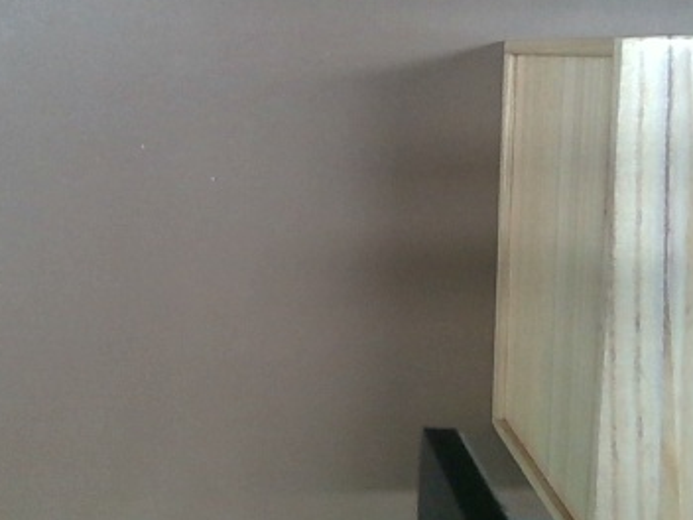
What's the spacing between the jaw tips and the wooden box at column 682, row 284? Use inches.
15.9

